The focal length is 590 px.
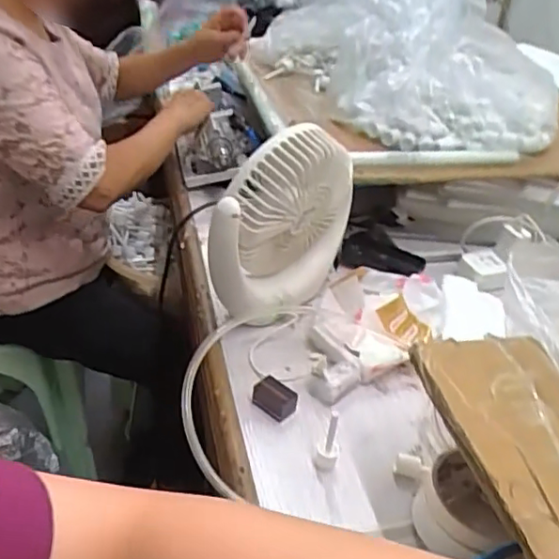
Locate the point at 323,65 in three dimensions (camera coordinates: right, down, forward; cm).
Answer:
(8.3, -40.0, 112.3)

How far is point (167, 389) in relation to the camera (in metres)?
1.004

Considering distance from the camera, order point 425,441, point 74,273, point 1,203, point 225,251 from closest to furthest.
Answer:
point 425,441 < point 225,251 < point 1,203 < point 74,273

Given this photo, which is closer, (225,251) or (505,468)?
(505,468)

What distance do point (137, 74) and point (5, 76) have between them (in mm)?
483

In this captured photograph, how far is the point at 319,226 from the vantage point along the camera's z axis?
68.3 cm

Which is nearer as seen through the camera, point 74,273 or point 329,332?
point 329,332

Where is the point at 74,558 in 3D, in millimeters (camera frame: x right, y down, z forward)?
(-84, 115, 240)

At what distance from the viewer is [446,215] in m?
0.910

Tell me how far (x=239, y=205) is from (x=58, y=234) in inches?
18.99

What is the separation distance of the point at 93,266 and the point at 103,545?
80.6 cm

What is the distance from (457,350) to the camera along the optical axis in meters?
0.455

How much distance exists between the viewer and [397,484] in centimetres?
51.4

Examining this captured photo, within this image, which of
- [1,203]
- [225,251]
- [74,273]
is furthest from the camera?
[74,273]

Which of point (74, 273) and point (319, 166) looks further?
point (74, 273)

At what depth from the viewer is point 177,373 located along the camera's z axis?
0.967 m

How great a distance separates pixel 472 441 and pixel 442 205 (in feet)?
1.945

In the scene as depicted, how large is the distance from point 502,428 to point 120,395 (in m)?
0.778

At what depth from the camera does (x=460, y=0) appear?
881 millimetres

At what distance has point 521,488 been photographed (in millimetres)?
344

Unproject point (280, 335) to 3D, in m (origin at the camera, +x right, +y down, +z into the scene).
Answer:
(0.001, 0.064, 0.671)

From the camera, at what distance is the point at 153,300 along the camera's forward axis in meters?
1.034

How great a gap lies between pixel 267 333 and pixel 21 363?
22.99 inches
